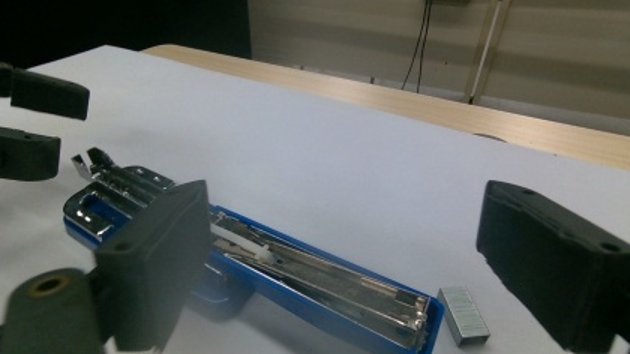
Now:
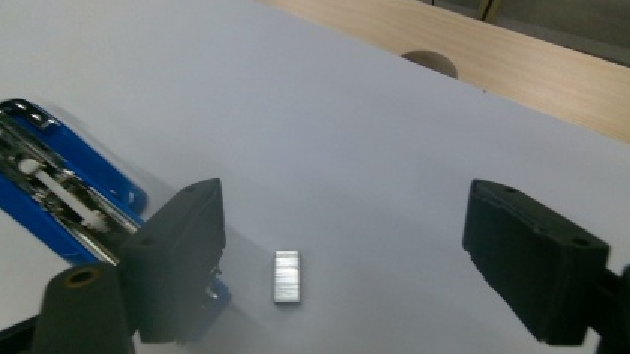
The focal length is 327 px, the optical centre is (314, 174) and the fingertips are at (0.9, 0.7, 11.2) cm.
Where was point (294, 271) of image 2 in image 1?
[469, 305]
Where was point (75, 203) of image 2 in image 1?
[242, 240]
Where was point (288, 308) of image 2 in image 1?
[474, 348]
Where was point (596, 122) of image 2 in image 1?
out of view
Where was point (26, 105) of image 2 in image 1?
[143, 170]
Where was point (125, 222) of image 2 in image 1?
[301, 253]
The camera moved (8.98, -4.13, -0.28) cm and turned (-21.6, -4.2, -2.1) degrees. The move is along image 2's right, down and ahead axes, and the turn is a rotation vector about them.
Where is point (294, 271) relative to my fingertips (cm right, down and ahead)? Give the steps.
Same point in image 1: (469, 305)
Lens distortion: small
Corrected for the turn = (469, 305) rotated by (21.6, 4.2, 2.1) degrees = (484, 183)
Shift in x = 484 - 294 = 190 px
Pixels from centre = 484 - 314 = 170 px
Depth = (focal length * move right - pixels from centre * move ahead) / shift = (327 * 8.98 - 170 * (-0.28)) / 190 = (2936.46 - (-47.6)) / 190 = 2984.06 / 190 = 15.7 cm
Right of the camera = (x - centre x) * depth / focal length = (294 - 314) * 15.7 / 327 = -1.0 cm
Down from the camera = (y - centre y) * depth / focal length = (271 - 174) * 15.7 / 327 = 4.7 cm
From the fingertips = (right, down, depth) - fingertips = (-1.0, 4.7, 15.7) - (0.9, 0.7, 11.2) = (-1.9, 4.0, 4.5) cm
Between the fingers? no
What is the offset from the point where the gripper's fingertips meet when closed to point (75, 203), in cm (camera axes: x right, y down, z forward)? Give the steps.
Same point in image 1: (242, 240)
Lens distortion: small
Corrected for the turn = (242, 240) rotated by (21.6, 4.2, 2.1) degrees = (267, 113)
Shift in x = 267 - 75 = 192 px
Pixels from centre = 267 - 314 = -47 px
Depth = (focal length * move right - pixels from centre * move ahead) / shift = (327 * 8.98 - (-47) * (-0.28)) / 192 = (2936.46 - 13.16) / 192 = 2923.3 / 192 = 15.2 cm
Right of the camera = (x - centre x) * depth / focal length = (75 - 314) * 15.2 / 327 = -11.1 cm
Down from the camera = (y - centre y) * depth / focal length = (203 - 174) * 15.2 / 327 = 1.3 cm
From the fingertips = (right, down, depth) - fingertips = (-11.1, 1.3, 15.2) - (0.9, 0.7, 11.2) = (-12.0, 0.6, 4.0) cm
Between the fingers? no
